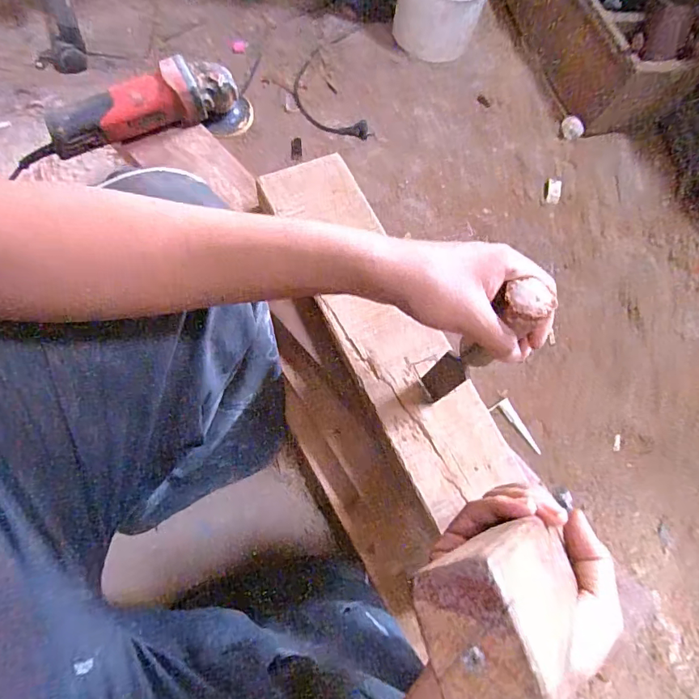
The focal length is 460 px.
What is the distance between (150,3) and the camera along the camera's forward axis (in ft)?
3.361

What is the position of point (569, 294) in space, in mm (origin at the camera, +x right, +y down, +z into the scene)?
(398, -99, 838)

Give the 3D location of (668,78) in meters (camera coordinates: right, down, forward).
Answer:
(0.590, -0.500, 0.858)

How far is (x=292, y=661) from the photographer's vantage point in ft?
1.170

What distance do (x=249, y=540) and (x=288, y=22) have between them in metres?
1.055

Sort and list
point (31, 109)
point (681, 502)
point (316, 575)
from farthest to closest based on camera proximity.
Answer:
point (31, 109) > point (681, 502) > point (316, 575)

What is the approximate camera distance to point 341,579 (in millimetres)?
645

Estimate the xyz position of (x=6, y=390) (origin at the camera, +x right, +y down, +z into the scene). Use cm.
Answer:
(-24.0, 2.9, 32.5)

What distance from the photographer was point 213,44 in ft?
3.284

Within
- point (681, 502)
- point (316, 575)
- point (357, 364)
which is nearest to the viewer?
point (357, 364)

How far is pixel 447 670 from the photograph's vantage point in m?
0.140

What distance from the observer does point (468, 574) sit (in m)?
0.143

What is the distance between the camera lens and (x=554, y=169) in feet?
3.022

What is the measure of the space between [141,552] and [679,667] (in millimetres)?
796

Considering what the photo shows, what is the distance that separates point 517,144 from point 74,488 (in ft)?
3.097

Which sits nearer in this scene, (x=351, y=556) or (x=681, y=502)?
(x=351, y=556)

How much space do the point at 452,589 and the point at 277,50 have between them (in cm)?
111.1

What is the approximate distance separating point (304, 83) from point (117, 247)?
857 mm

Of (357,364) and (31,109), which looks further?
(31,109)

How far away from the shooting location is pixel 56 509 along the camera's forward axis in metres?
0.343

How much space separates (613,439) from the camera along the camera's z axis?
772 mm

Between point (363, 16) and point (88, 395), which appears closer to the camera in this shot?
point (88, 395)

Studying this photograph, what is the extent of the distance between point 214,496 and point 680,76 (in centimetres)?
109.5
